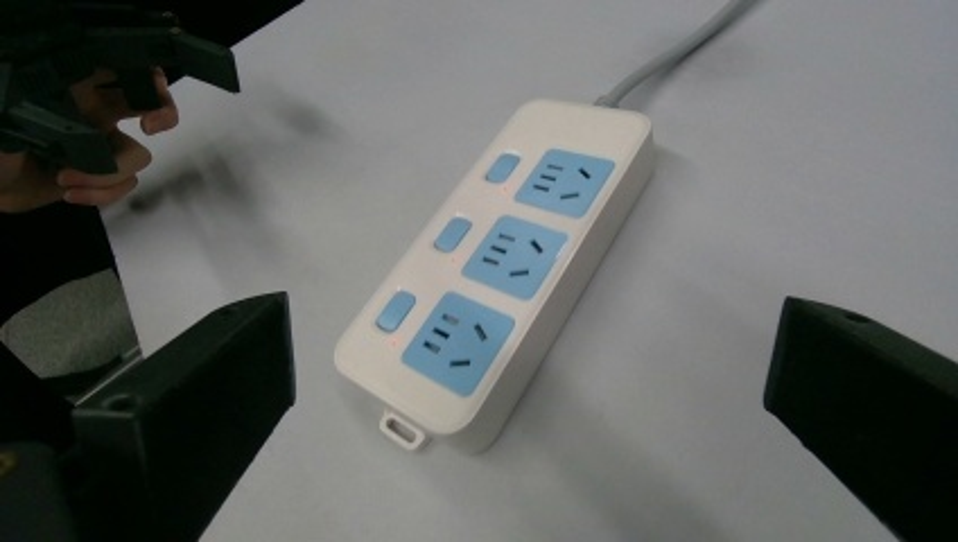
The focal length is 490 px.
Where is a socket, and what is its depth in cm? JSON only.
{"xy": [493, 269], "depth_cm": 19.7}
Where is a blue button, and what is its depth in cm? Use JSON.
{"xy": [401, 303], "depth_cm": 20.2}
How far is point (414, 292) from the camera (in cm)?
20.4
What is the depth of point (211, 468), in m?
0.070
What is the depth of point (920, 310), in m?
0.166
